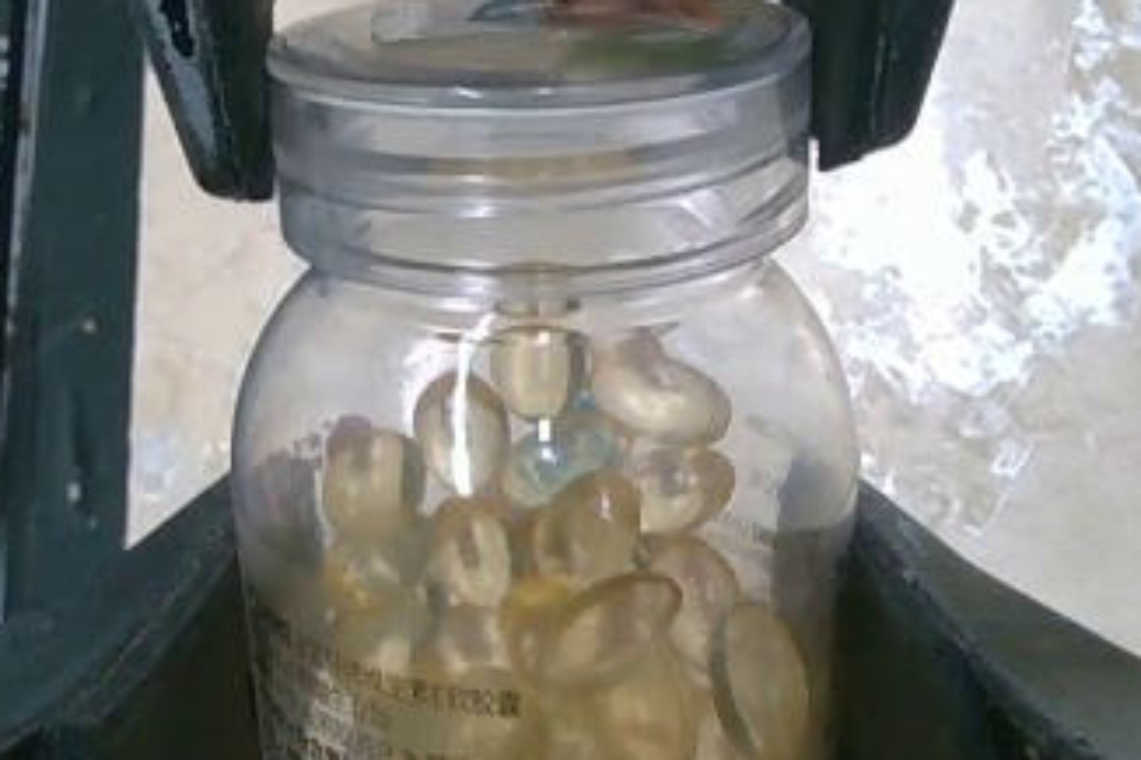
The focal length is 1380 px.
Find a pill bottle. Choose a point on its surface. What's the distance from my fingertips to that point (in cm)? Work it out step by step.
Where the fingertips would meet: pixel (553, 485), depth: about 14.9 cm
Pill bottle: pixel (544, 471), depth: about 9.1 cm
Forward = object depth - fingertip depth = 9.1 - 14.9 = -5.8 cm
Right of the fingertips: about 0.0 cm
Down from the fingertips: about -0.8 cm
Distance = sqrt(forward^2 + right^2 + down^2) = sqrt((-5.8)^2 + 0.0^2 + (-0.8)^2) = 5.9 cm
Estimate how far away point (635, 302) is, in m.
0.09
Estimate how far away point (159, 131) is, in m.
0.38
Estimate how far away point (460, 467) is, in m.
0.09
